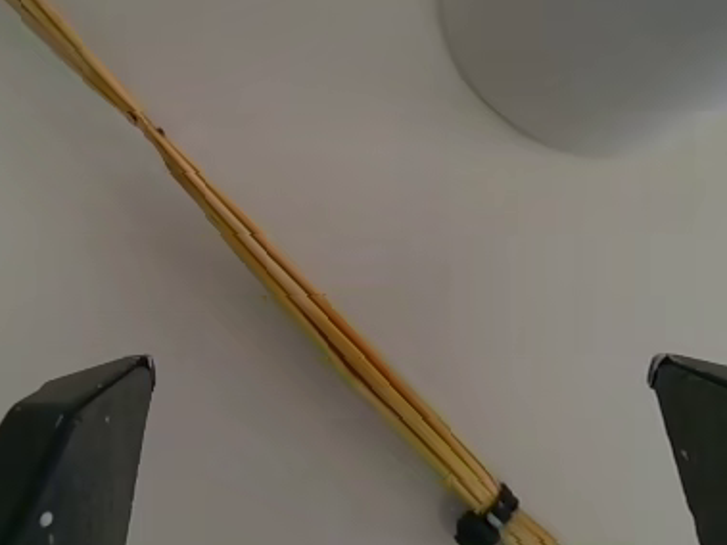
Question: Are the camera and pixel column 73, row 421 separated by more than 5 inches?
Answer: No.

Question: Estimate the extra distance from the camera to pixel column 398, row 526 compared with pixel column 14, row 438. Report lengths in inches. Round it. Don't use digits.
Answer: Four inches.

Question: From where this photo was taken, how far away is pixel column 206, row 210? Report lengths in inches. Round it. Don't use digits.
Answer: Six inches.

Question: Could you estimate how far pixel column 244, row 298 is from the camera? Report lengths in inches. Round it. Don't use digits.
Answer: Seven inches.

Question: In the actual world, pixel column 398, row 526 is how far from pixel column 601, row 135? Report lengths in inches. Round it. Don't use digits.
Answer: Four inches.

Question: Compute the depth of pixel column 601, row 135 in camera coordinates. Report lengths in inches. Round it. Don't use digits.
Answer: Seven inches.

